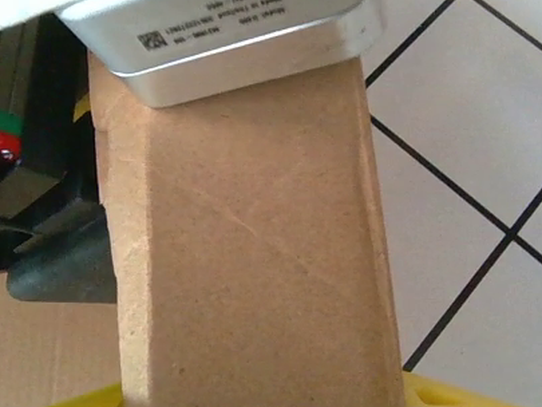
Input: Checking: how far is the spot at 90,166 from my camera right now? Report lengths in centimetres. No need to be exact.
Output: 10 centimetres.
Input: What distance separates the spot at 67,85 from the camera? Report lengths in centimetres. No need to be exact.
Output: 10 centimetres or so.
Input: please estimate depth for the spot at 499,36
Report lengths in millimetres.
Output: Roughly 287 millimetres.
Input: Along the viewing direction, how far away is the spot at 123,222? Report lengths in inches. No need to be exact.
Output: About 3 inches from the camera.
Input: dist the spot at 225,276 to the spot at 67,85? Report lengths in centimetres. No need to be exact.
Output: 5 centimetres
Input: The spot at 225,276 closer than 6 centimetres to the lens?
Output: no
